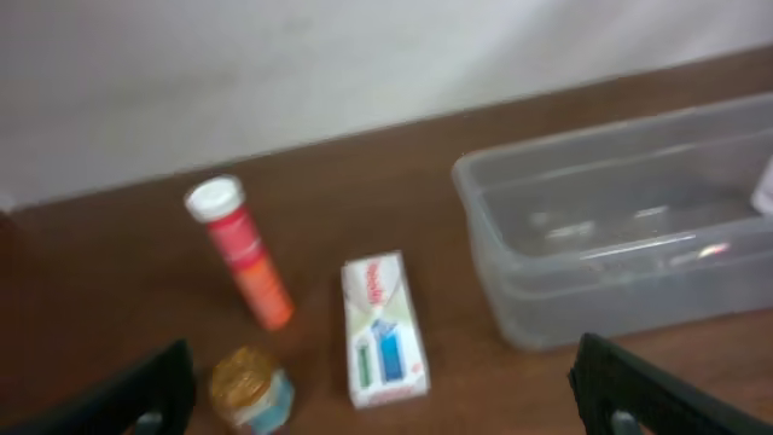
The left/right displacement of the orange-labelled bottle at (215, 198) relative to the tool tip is 11.2 centimeters to the left.
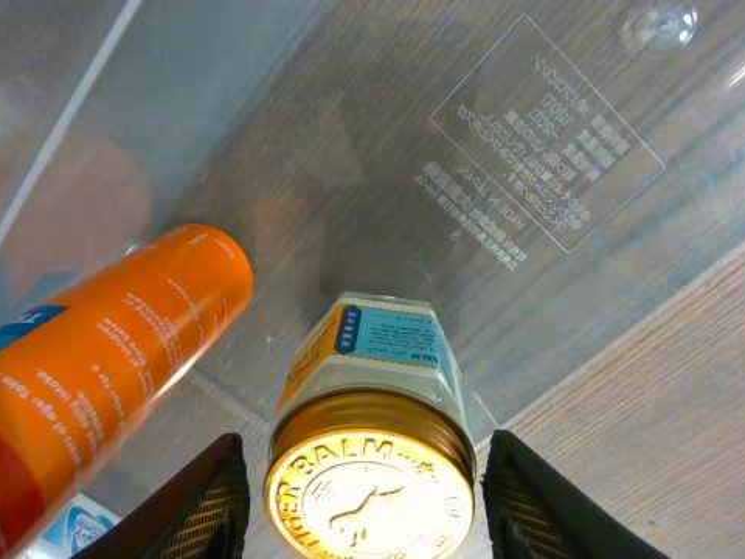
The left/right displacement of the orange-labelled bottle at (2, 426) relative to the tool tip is 4.4 centimeters to the left.
